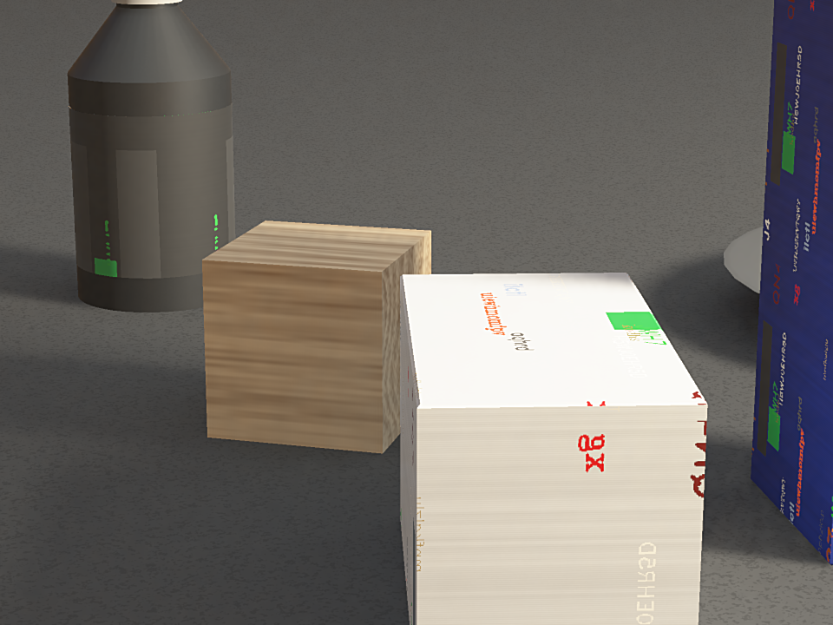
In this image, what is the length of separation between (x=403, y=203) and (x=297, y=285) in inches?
15.74

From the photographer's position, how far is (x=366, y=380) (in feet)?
2.056

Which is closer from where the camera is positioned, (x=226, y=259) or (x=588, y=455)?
(x=588, y=455)

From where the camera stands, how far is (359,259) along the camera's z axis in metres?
0.631

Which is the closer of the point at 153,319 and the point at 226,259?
the point at 226,259

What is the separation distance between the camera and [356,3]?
2002 millimetres

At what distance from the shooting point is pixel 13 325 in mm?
786

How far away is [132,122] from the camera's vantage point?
0.783m

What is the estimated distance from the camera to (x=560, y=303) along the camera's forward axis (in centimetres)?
52.0

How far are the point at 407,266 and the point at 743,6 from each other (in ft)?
4.619

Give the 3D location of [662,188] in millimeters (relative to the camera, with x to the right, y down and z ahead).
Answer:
(138, -69, 1058)

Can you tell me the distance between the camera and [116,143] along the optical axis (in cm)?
78.7

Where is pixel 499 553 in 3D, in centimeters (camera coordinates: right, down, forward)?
(1.9, 5.7, 44.4)

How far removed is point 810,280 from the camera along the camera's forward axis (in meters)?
0.545

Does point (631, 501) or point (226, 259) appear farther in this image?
point (226, 259)

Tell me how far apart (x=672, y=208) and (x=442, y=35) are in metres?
0.768

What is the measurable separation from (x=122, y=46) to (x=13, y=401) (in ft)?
0.578
